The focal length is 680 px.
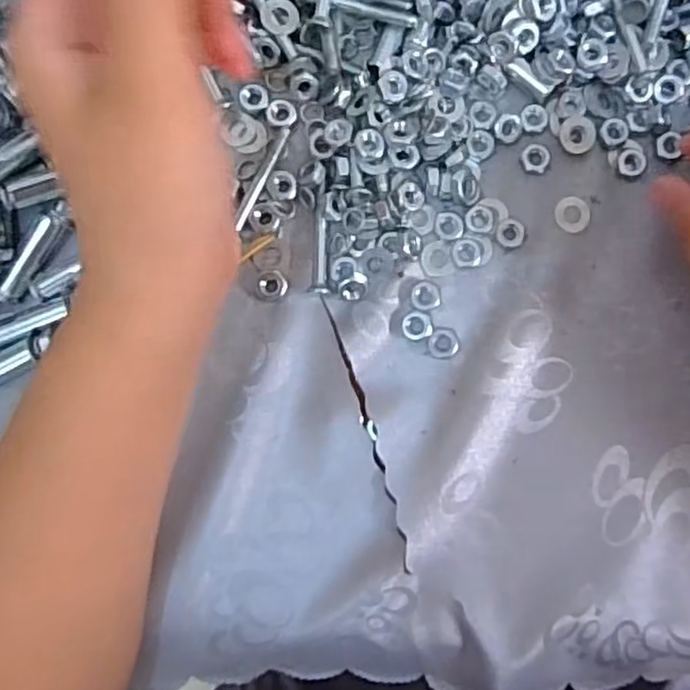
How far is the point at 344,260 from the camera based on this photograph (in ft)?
0.997

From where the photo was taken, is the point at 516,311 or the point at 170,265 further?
the point at 516,311

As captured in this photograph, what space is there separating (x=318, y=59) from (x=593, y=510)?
0.776 ft

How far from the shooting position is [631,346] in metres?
0.292

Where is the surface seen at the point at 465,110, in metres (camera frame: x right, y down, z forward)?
(0.056, -0.108, 0.300)

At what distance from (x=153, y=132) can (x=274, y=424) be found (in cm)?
15.4

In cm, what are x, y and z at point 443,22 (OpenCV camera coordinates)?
(4.5, -14.8, 30.0)

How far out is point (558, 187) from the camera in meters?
0.298

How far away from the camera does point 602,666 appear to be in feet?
0.973

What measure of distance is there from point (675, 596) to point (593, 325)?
125 mm

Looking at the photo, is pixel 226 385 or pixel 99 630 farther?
pixel 226 385

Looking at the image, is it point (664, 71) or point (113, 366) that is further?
point (664, 71)

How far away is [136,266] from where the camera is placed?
0.201 meters

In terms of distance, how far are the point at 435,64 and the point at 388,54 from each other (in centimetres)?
2.2

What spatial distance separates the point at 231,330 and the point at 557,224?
15.5 cm

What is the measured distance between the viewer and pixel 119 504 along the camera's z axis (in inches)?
10.01

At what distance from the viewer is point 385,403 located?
29.8 centimetres

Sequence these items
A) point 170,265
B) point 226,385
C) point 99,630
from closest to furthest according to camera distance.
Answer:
point 170,265, point 99,630, point 226,385

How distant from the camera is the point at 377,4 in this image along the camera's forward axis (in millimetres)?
294

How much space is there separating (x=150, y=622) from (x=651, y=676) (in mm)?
226

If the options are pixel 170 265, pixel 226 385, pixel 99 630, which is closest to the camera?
pixel 170 265

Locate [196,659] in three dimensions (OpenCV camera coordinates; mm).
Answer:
(-63, 137, 314)

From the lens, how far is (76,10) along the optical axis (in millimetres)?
178
